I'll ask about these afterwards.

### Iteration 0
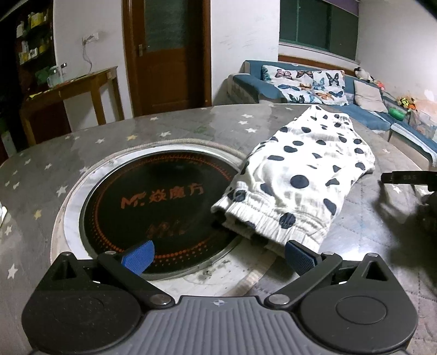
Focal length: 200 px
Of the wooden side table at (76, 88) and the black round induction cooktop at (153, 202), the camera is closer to the black round induction cooktop.
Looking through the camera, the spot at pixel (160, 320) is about 2.1 inches away.

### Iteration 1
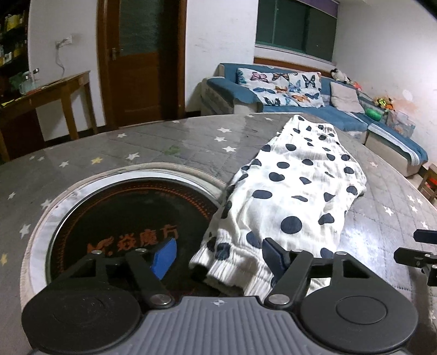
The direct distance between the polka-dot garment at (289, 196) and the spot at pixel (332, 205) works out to 2.4 inches.
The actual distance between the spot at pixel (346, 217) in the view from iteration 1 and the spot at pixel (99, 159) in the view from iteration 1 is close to 16.6 inches.
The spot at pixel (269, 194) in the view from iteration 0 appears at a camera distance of 8.3 inches.

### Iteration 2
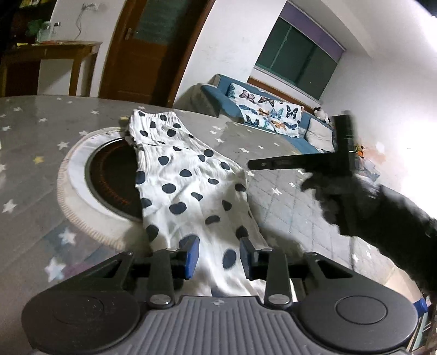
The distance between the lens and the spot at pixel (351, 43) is 88.5 inches.
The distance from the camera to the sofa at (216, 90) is 73.1 inches.
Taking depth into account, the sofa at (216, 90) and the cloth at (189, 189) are 72.8 inches apart.
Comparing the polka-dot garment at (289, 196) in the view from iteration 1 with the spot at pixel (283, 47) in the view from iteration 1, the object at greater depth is the spot at pixel (283, 47) in the view from iteration 1.
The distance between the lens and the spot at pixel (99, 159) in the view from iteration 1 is 12.9 inches.
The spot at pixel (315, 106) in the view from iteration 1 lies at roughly 81.0 inches from the camera.
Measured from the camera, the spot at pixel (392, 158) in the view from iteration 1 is 67.8 inches away.
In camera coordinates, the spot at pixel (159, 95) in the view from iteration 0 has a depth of 80.7 inches.
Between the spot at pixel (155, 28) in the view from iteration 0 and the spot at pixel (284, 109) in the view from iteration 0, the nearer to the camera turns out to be the spot at pixel (284, 109) in the view from iteration 0.
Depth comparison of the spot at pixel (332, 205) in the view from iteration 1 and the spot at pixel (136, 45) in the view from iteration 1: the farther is the spot at pixel (136, 45) in the view from iteration 1.
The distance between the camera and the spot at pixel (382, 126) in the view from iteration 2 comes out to 92.0 inches.
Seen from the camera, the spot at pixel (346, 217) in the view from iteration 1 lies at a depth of 9.7 inches.
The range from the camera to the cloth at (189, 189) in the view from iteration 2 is 12.2 inches.
